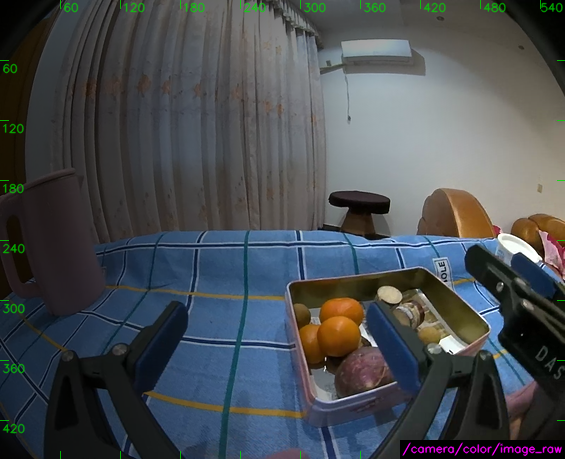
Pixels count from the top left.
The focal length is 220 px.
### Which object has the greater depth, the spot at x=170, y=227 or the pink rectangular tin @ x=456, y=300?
the spot at x=170, y=227

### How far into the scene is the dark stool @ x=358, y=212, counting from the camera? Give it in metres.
1.914 m

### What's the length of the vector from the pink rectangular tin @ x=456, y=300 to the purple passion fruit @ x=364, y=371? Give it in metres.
0.166 m

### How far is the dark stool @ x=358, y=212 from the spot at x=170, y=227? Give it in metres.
1.603 m

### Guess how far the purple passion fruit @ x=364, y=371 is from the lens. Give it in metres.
0.122 m

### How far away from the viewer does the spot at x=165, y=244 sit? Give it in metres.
0.325 m

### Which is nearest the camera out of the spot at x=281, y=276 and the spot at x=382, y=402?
the spot at x=382, y=402

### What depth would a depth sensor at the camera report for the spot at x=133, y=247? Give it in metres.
0.328 m

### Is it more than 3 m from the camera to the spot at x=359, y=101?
no

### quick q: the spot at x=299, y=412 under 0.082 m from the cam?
no

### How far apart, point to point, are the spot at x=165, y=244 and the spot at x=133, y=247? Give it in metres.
0.072 m

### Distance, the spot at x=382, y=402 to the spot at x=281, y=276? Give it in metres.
0.207 m

